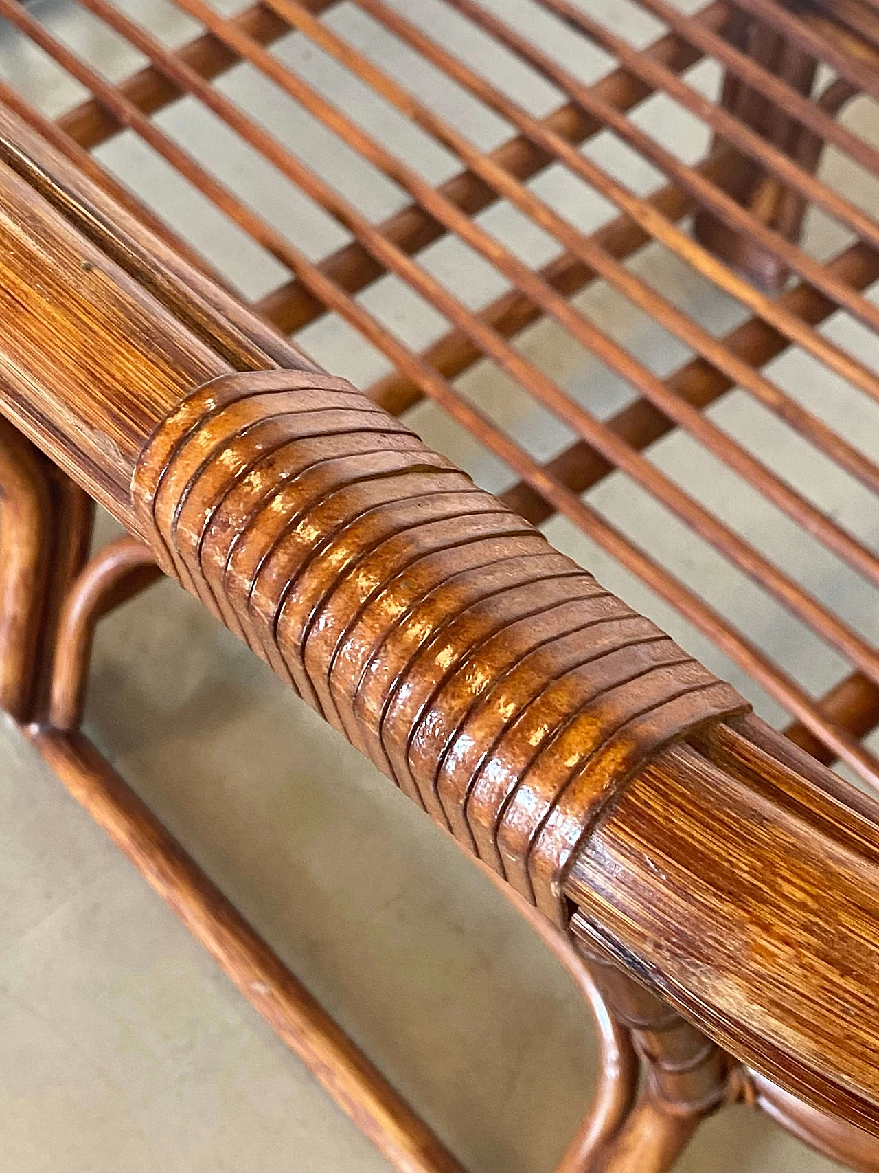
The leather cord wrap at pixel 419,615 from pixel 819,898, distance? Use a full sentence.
The distance from the leather cord wrap at pixel 419,615 to pixel 819,898 is 0.07 m.
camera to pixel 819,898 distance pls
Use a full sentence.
The image puts pixel 819,898 at a depth of 0.27 m.
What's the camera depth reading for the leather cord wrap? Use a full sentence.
The distance between the lens and the leather cord wrap is 0.30 m.
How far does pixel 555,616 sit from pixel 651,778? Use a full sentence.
The Euclidean distance from pixel 651,778 to pixel 555,616 measures 0.03 m.
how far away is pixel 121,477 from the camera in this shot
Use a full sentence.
The distance from the camera to pixel 121,477 comes out to 0.32 m.
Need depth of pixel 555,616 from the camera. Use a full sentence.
From the viewpoint of this photo, pixel 555,616 is 0.30 m away.
